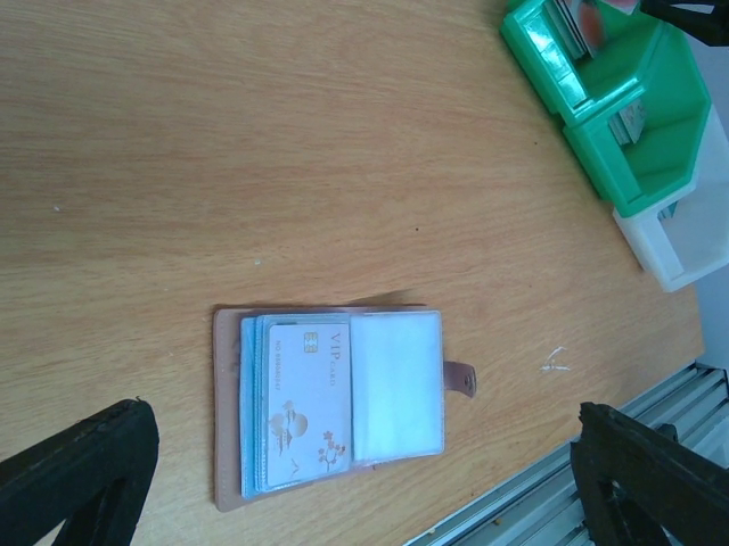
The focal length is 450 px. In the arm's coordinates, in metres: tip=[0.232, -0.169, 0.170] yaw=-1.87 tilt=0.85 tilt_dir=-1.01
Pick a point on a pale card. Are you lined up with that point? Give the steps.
Pale card: pixel (306, 404)
Spot straight below the gripper: (173, 373)
Gap right in the picture ≈ 0.070 m
Gap up in the picture ≈ -0.018 m
Picture right, in the arm's axes = (cos(yaw), sin(yaw)) = (cos(-1.87), sin(-1.87)) = (-0.295, -0.956)
Picture up, in the arm's axes = (-sin(yaw), cos(yaw)) = (0.956, -0.295)
Move = gap right × picture right + gap up × picture up = 0.070 × (-0.295, -0.956) + (-0.018) × (0.956, -0.295) = (-0.038, -0.062) m
New position = tip + move = (0.232, -0.169) + (-0.038, -0.062) = (0.194, -0.231) m
Length of the move = √((-0.038)² + (-0.062)²) = 0.073 m
Lined up (within 0.02 m)? 0.073 ≥ 0.02, so no
